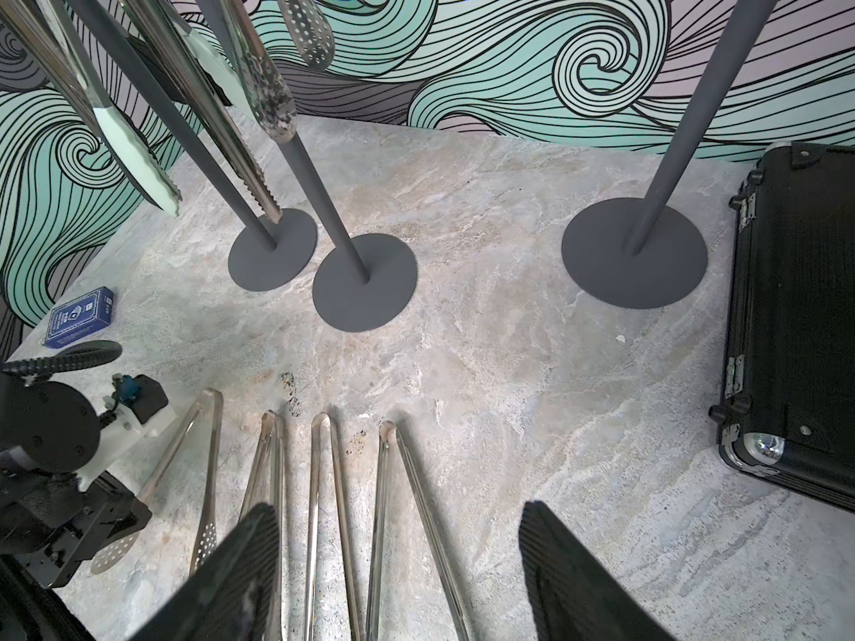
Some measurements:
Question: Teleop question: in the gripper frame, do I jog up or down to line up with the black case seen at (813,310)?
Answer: down

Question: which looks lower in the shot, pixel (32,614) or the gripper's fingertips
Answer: pixel (32,614)

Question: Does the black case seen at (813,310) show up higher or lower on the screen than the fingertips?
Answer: higher

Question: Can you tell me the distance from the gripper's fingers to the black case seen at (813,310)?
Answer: 39.7 centimeters

